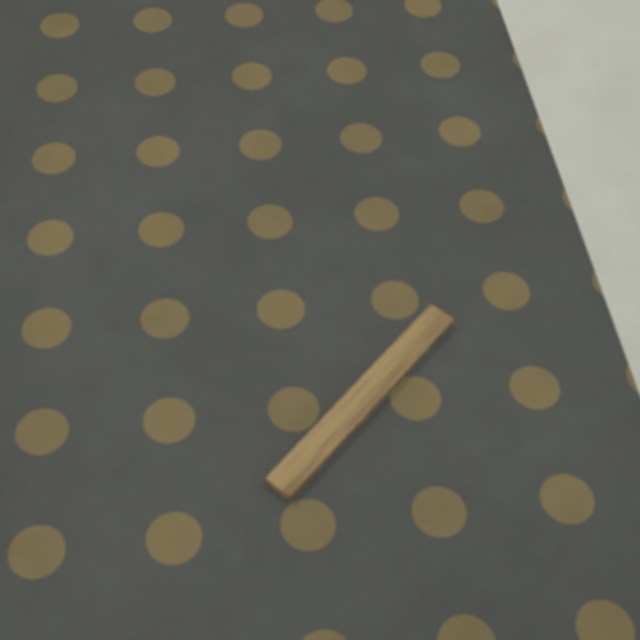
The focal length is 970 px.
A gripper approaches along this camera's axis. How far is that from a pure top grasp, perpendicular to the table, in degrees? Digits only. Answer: 35
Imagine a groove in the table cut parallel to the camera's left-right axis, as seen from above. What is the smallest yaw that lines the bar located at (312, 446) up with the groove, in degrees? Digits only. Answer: 51
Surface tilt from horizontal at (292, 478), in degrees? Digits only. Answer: 0
